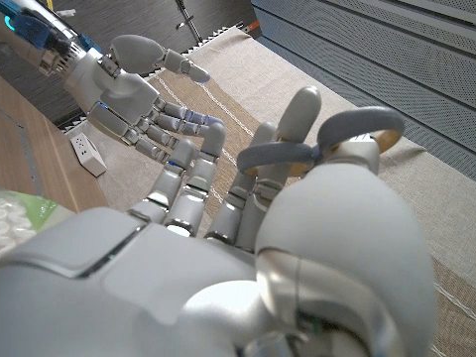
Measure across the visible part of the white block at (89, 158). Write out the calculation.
Physical span ≈ 15.6 cm
Edge pixels: (76, 136), (100, 175)
Span in pixels = √((100 − 76)² + (175 − 136)²) = 46 px
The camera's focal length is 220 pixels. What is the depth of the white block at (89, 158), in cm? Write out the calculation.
Depth = focal length × physical span / span in pixels = 220 × 15.6 / 46 = 74.6 cm
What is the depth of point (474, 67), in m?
1.002
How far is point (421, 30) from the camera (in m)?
1.077
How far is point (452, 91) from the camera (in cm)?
111.3
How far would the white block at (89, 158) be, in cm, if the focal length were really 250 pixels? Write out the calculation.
Depth = focal length × physical span / span in pixels = 250 × 15.6 / 46 = 84.8 cm
